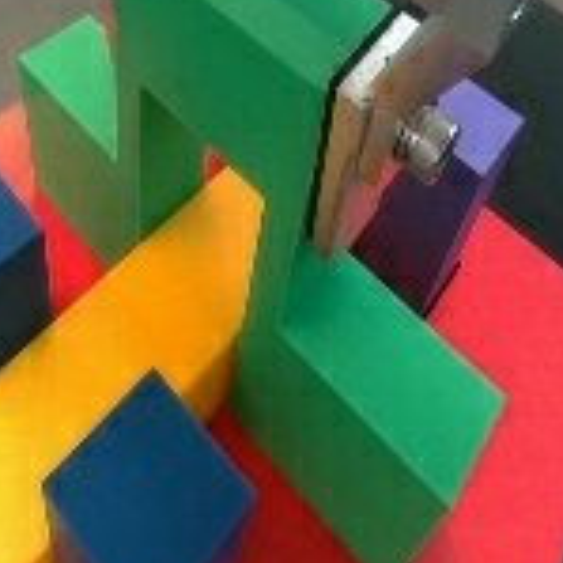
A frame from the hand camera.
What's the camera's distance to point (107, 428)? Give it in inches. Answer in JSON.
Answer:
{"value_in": 4.6}
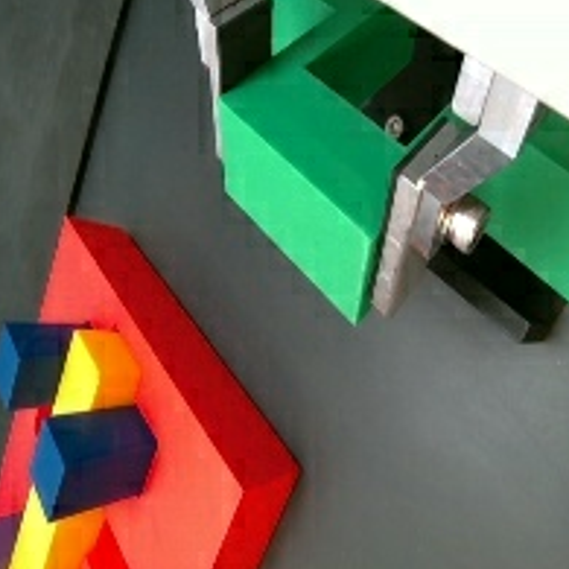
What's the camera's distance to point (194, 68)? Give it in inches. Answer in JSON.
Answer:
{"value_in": 14.0}
